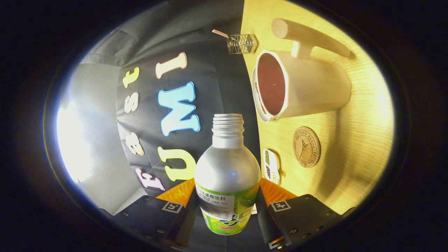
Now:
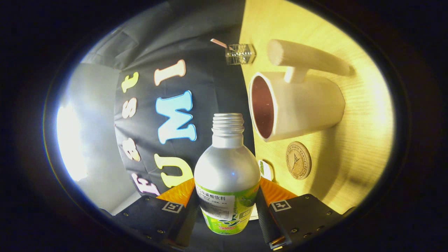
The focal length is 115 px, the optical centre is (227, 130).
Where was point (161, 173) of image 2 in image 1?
[165, 167]
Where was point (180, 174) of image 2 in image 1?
[184, 166]
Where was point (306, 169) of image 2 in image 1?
[316, 156]
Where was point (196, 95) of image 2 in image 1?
[198, 85]
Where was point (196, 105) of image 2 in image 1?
[199, 95]
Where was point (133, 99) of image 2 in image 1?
[135, 93]
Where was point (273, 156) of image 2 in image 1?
[279, 144]
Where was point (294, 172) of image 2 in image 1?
[303, 159]
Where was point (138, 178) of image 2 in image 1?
[142, 173]
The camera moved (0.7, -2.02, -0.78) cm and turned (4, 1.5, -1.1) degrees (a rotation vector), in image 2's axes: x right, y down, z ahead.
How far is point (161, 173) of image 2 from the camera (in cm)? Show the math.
In image 1: (165, 167)
Lens distortion: too large to triangulate
Depth ≈ 72.4 cm
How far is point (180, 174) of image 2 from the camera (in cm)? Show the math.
In image 1: (184, 166)
Lens distortion: too large to triangulate
Depth ≈ 70.7 cm
